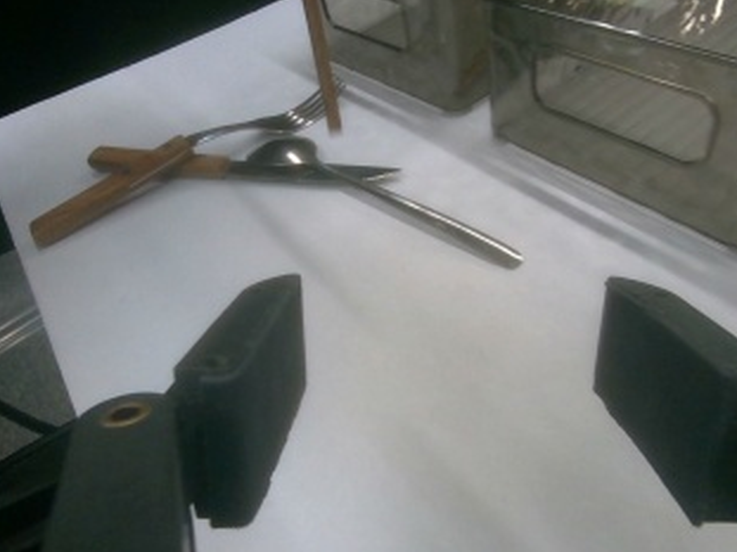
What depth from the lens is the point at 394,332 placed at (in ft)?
0.692

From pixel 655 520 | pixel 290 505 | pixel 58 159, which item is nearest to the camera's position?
pixel 655 520

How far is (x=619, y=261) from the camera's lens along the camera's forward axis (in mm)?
210

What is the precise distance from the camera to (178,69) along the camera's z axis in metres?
0.421

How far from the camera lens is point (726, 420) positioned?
65 mm

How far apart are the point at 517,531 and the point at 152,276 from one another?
0.204 metres

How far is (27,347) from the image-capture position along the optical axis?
3.894 feet

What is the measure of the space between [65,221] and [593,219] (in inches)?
10.97

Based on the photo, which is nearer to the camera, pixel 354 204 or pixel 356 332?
pixel 356 332

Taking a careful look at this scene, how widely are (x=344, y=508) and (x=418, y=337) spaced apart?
6.9 cm

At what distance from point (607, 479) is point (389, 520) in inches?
2.75

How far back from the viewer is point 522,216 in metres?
0.239

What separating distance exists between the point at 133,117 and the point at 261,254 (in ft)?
0.650

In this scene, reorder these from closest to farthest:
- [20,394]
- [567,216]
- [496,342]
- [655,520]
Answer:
[655,520]
[496,342]
[567,216]
[20,394]

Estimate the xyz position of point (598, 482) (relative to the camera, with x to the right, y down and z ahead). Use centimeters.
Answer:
(7.2, 6.5, 15.6)

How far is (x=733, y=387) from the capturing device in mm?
64

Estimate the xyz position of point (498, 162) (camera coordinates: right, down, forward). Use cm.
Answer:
(6.9, -6.0, 26.9)

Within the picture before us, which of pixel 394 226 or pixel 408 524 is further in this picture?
pixel 394 226

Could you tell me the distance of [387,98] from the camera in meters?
0.334

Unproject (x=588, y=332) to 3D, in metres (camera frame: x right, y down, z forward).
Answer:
(0.084, 0.022, 0.191)

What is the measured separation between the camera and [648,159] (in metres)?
0.206

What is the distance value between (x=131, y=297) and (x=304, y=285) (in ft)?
0.286

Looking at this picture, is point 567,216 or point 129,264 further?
point 129,264
